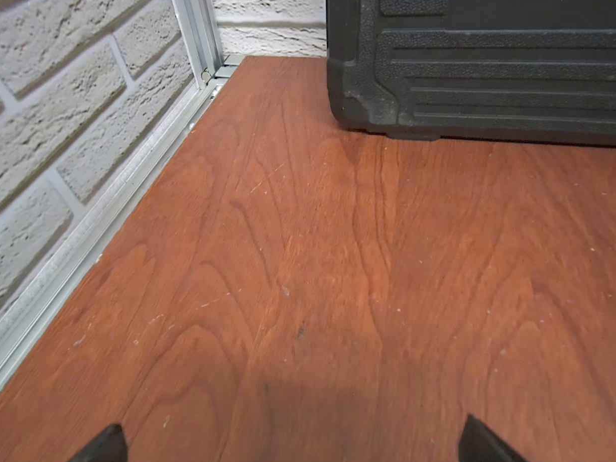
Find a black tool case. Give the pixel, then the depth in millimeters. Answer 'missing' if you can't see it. column 552, row 34, 199 millimeters
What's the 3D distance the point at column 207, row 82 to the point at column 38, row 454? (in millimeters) I'd say 383 millimeters.
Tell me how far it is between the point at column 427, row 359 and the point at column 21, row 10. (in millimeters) ~330 millimeters
